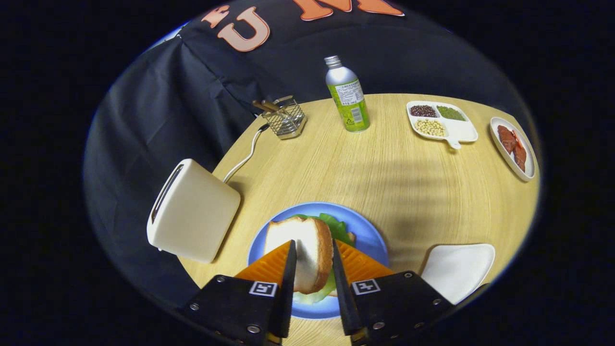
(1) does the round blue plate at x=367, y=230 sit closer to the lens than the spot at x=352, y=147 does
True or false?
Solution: true
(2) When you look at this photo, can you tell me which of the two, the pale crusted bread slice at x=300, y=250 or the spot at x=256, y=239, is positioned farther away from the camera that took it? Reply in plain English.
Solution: Between the pale crusted bread slice at x=300, y=250 and the spot at x=256, y=239, the more distant from the lens is the spot at x=256, y=239.
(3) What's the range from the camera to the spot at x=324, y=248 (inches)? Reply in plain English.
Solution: Along the camera's viewing axis, the spot at x=324, y=248 is 4.8 inches out.
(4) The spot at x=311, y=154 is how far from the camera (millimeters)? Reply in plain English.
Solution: From where the picture was taken, the spot at x=311, y=154 is about 356 millimeters away.
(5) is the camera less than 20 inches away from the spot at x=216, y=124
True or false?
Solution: false
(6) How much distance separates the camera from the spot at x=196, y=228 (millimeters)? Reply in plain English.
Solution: From the lens, the spot at x=196, y=228 is about 231 millimeters away.
